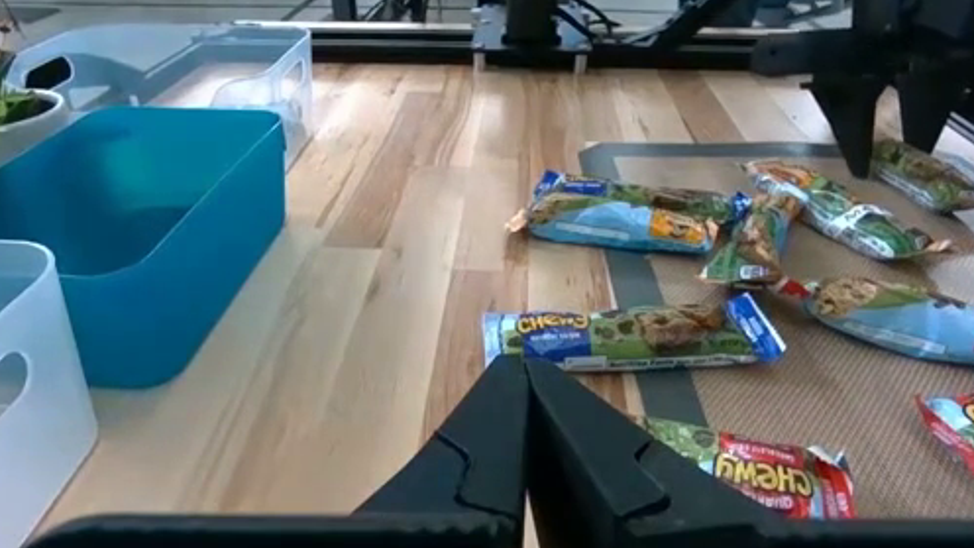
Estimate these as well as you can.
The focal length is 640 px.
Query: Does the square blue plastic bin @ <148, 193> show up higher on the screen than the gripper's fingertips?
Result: Yes.
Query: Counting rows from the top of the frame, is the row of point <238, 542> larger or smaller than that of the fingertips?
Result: The row number is larger for point <238, 542>.
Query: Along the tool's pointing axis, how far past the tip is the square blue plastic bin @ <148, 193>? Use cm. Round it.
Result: Still 32 cm.
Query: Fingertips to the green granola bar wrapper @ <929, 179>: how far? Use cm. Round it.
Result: Distance is 45 cm.
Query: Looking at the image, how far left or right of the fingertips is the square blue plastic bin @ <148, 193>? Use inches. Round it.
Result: Estimate: 9 in left.
